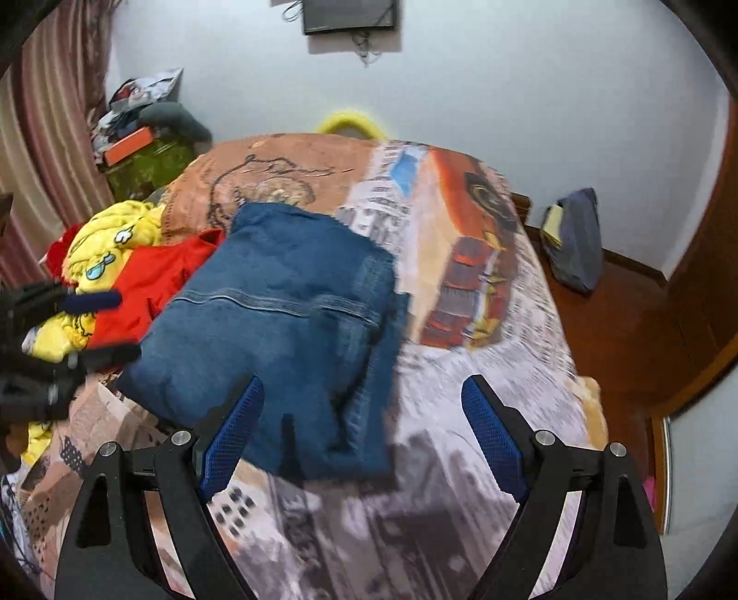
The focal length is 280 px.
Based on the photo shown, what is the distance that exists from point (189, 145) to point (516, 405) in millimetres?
1917

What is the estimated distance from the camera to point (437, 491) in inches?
7.16

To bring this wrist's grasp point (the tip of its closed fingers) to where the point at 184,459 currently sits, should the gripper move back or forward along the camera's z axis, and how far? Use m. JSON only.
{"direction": "back", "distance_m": 0.070}

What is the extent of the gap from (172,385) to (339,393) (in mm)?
128

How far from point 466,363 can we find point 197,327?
0.250 m

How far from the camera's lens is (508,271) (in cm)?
40.2

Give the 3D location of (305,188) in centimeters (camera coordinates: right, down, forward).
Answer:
(-10.8, -23.0, 52.3)

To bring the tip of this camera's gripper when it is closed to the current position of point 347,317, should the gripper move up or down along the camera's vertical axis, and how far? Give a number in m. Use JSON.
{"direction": "up", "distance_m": 0.028}

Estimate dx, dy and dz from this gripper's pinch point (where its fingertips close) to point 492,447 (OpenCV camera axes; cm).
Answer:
(4.3, 1.1, -5.1)

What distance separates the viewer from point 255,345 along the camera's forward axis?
0.205 metres

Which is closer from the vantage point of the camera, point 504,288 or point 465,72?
point 504,288

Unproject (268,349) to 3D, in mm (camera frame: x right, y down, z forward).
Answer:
(-68, 33, 202)

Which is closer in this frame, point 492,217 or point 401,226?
point 401,226

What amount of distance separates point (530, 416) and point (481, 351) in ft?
0.292

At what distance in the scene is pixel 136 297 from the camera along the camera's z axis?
34.5 cm

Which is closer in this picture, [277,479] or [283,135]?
[277,479]

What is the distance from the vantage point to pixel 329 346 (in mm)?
193

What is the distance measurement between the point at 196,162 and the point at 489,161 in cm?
118.8

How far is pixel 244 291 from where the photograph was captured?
0.796 ft

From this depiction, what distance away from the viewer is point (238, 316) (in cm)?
22.5

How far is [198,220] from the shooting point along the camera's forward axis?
487 millimetres

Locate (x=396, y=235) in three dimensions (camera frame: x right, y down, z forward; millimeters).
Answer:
(54, -102, 410)

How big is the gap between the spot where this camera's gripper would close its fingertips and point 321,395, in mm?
58

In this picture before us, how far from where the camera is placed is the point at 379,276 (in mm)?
235

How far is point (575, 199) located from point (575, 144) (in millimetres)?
274

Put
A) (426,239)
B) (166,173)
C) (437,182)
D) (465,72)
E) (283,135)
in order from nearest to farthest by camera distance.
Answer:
(426,239) → (437,182) → (283,135) → (465,72) → (166,173)

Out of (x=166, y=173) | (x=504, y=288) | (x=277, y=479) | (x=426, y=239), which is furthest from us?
(x=166, y=173)
